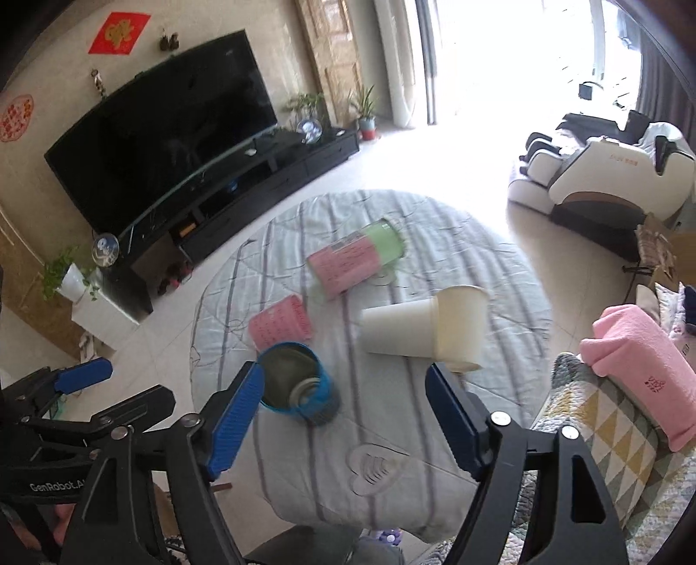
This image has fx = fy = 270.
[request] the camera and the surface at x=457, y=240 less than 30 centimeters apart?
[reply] no
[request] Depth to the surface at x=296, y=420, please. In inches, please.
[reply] 11.6 inches.
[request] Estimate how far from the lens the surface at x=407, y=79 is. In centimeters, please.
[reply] It's about 179.3 centimeters away.
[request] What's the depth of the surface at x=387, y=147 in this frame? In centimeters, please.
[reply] Depth: 202.0 centimeters.
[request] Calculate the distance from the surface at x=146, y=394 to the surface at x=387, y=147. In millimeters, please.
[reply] 2389 millimeters
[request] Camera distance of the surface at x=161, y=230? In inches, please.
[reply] 50.0 inches from the camera.
